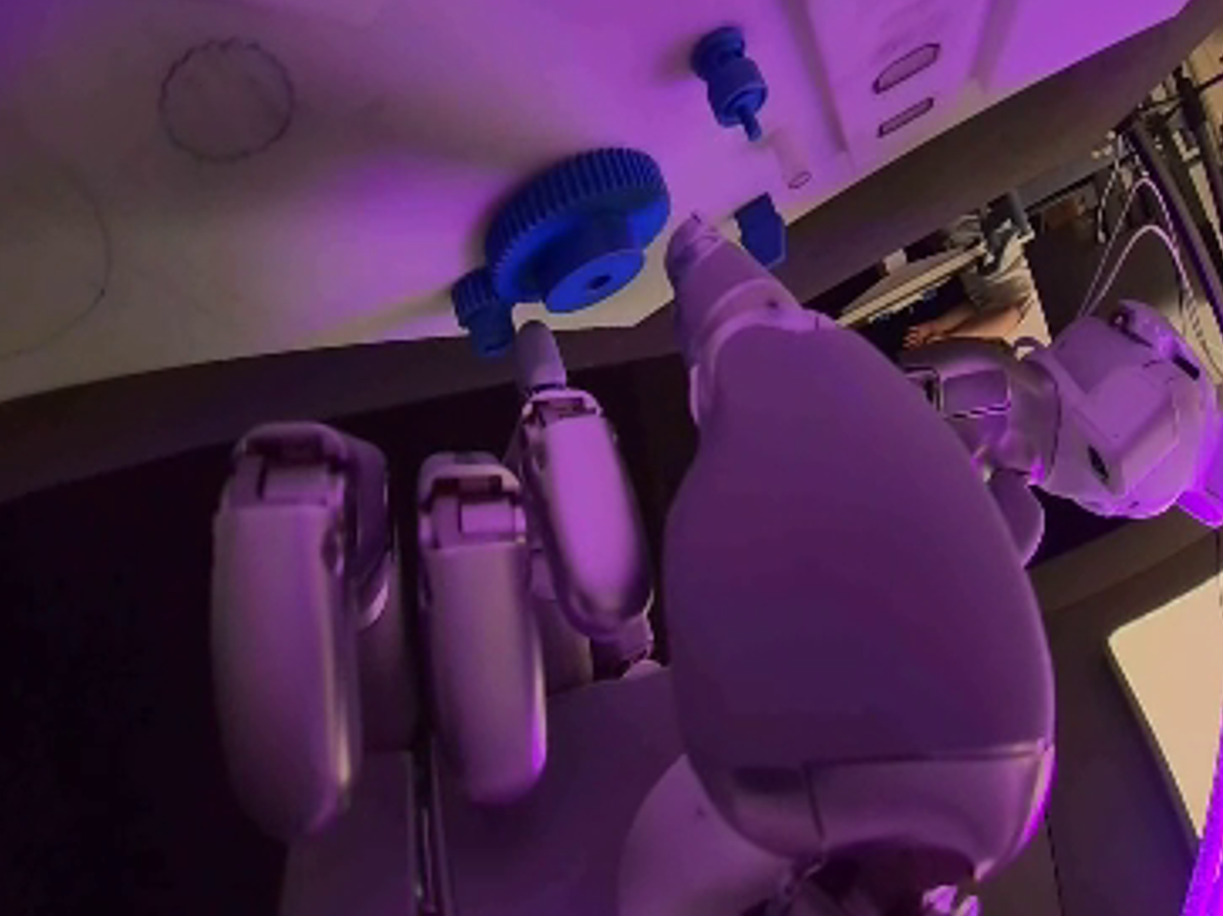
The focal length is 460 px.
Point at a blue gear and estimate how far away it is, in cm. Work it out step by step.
Position in the image: (581, 227)
Edge pixels: (494, 274), (666, 188)
Span in the image = sqrt((666 - 494)**2 + (274 - 188)**2) = 192 px
Physical span ~ 5.7 cm
Depth = focal length * physical span / span in the image = 460 * 5.7 / 192 = 13.7 cm
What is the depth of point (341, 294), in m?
0.121
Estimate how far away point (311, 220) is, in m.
0.086
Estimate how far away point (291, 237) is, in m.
0.086
